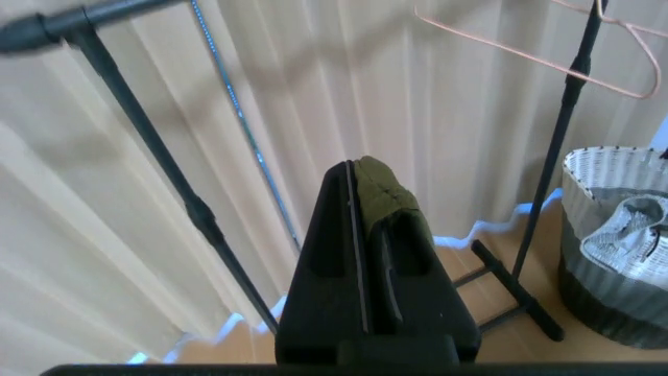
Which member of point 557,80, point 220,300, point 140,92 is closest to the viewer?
point 140,92

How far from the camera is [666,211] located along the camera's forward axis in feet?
2.126

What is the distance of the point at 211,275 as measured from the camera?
96.5 cm

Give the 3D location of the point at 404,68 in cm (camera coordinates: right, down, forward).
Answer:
(16.1, -25.1, 73.8)

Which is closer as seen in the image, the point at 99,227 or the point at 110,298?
the point at 99,227

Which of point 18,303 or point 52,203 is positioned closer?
point 52,203

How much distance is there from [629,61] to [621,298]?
67.1cm

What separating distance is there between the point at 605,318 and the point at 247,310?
105.7cm

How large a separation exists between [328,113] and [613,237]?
2.192ft

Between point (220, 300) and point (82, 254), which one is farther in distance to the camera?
point (220, 300)

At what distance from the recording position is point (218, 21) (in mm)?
559

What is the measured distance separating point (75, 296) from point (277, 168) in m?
0.642

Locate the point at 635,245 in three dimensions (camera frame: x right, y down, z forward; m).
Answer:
(0.653, 0.133, 0.722)

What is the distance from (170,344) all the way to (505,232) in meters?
1.299

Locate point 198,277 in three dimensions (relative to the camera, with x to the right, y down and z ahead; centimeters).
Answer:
(-39.3, 27.9, 102.3)

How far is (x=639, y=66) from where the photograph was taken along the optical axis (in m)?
1.014

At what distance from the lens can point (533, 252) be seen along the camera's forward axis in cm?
121.2

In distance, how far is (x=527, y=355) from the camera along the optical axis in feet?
3.247

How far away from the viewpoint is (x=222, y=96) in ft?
2.097

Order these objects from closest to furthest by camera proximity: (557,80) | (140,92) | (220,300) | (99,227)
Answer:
(140,92), (99,227), (557,80), (220,300)

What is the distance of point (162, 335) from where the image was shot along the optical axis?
1162 mm

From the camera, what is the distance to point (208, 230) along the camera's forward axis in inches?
19.83

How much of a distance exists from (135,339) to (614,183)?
60.05 inches
